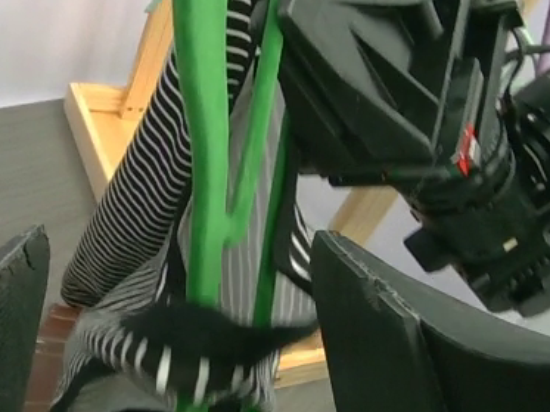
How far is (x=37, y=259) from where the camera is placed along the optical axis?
0.133 m

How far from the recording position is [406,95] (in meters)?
0.217

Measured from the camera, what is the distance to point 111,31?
987mm

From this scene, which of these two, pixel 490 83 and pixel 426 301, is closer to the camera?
pixel 426 301

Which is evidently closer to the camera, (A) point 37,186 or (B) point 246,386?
(B) point 246,386

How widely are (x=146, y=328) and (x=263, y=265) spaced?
0.241ft

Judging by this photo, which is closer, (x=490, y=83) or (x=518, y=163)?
(x=490, y=83)

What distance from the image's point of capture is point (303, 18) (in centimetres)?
17.6

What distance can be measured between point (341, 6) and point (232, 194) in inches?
3.13

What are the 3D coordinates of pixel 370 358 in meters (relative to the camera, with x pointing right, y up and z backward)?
(0.017, -0.027, -0.109)

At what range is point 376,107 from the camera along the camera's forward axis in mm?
199

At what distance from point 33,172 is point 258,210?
0.700 metres

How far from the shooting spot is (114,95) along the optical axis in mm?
990

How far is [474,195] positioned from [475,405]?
0.218 meters

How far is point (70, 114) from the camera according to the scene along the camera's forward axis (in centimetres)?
93.2

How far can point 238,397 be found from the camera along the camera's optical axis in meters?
0.161

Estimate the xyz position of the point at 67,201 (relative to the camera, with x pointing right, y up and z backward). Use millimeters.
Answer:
(-299, 6, -804)
